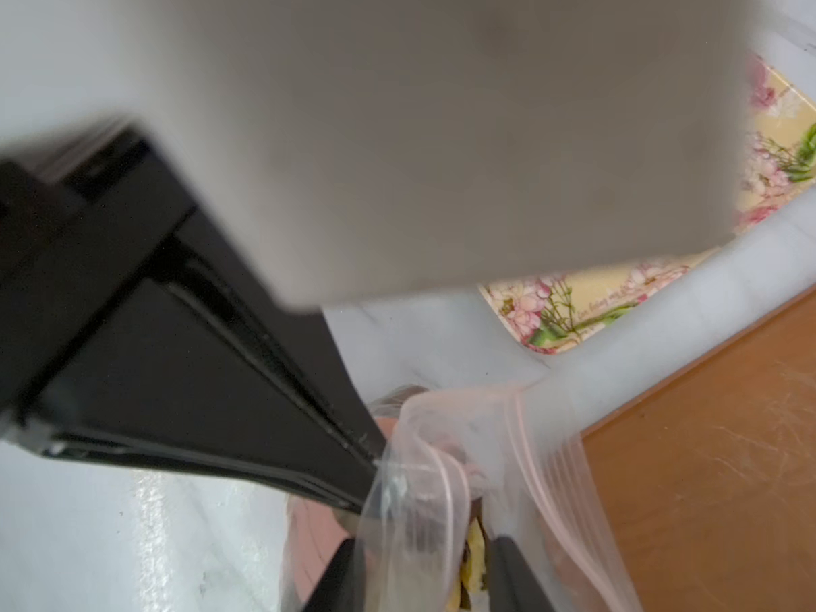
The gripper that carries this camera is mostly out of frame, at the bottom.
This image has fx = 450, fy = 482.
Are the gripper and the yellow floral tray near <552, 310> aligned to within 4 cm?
Nope

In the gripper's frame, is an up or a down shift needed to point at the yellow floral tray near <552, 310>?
Down

